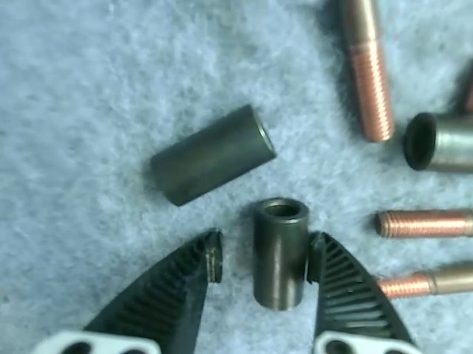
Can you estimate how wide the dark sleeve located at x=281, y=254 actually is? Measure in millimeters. 17
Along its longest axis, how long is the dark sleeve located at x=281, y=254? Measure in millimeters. 37
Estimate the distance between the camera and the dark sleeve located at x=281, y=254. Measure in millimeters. 104
